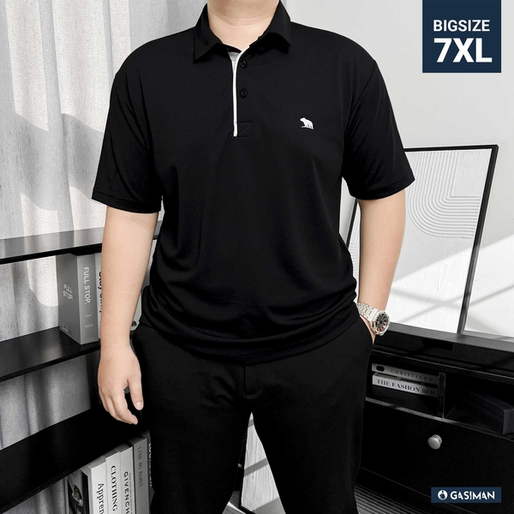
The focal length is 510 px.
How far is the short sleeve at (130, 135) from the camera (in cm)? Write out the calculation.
Edges: (138, 80), (114, 209)
Actual size ≈ 25.7 cm
Apparent size = √((138 − 114)² + (209 − 80)²) = 131 px
Distance = focal length × actual size ÷ apparent size = 510 × 25.7 ÷ 131 = 100.1 cm
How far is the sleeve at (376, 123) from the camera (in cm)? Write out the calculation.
Edges: (373, 65), (410, 185)
Actual size ≈ 24.7 cm
Apparent size = √((410 − 373)² + (185 − 65)²) = 126 px
Distance = focal length × actual size ÷ apparent size = 510 × 24.7 ÷ 126 = 100.0 cm
